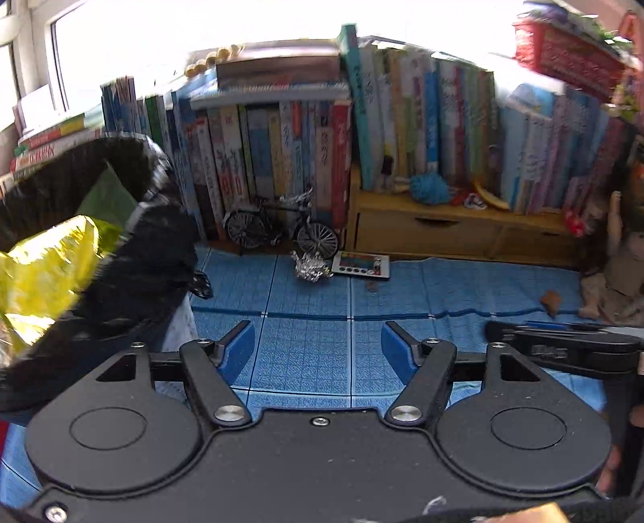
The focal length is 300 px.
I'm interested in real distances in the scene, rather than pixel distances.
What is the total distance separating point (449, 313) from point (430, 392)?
35.1 centimetres

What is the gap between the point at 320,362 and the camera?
0.334 metres

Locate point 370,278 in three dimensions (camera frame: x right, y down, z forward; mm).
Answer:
(73, 36, 432)

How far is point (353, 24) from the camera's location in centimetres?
28.6

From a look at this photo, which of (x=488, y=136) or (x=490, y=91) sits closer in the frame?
(x=490, y=91)

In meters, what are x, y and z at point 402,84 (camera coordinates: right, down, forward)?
(0.112, -0.231, 0.354)

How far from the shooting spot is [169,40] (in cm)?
48.3

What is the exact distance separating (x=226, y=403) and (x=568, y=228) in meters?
0.584

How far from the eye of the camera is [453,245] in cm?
45.0

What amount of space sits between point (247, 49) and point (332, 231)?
1.200ft

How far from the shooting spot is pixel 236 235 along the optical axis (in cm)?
46.0

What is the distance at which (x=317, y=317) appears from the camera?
382 millimetres

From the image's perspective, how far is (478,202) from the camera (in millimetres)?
425

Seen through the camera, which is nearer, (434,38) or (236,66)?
(236,66)

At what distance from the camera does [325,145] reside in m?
0.384

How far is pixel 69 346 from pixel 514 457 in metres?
0.156

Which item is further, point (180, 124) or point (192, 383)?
point (180, 124)

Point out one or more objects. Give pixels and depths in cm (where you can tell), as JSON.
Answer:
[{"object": "yellow foil wrapper", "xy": [44, 274]}, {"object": "crumpled foil ball", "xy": [310, 268], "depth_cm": 42.9}, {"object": "small remote", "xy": [360, 266], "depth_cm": 44.5}, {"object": "black-lined trash bin", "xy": [133, 258], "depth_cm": 12.3}, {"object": "model bicycle", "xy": [278, 229], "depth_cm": 45.5}, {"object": "black bar", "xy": [564, 352]}]
